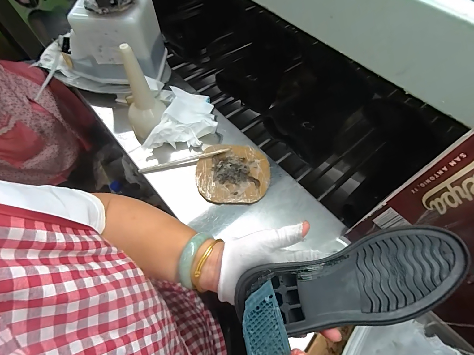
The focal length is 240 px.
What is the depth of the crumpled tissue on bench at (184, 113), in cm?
55.6
